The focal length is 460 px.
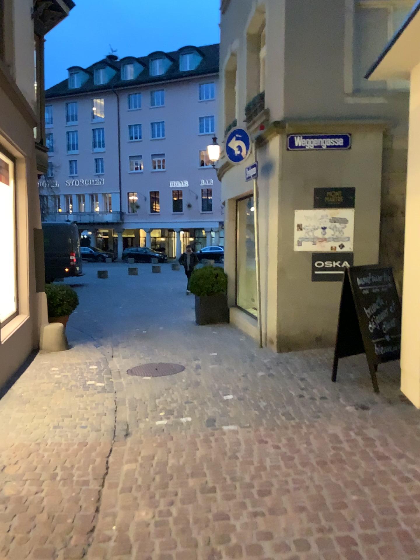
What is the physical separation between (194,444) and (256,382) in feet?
4.97

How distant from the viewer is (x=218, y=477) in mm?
2877

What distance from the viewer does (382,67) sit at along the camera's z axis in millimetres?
4137

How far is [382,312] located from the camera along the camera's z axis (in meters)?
4.82

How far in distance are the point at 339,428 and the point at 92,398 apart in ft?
7.75

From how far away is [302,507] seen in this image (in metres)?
2.48

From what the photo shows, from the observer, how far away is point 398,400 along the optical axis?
4246 millimetres

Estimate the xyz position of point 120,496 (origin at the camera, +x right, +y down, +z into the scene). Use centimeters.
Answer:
(-52, 130, 269)

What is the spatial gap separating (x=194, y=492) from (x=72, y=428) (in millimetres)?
1489

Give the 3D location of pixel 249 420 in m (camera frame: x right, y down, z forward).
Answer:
(0.34, 1.22, 3.87)

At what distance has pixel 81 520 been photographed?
2439 millimetres

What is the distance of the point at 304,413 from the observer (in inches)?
156

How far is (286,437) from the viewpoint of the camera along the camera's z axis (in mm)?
3469

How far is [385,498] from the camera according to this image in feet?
8.36

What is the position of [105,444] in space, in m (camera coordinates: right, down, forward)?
(-0.78, 1.28, 3.47)
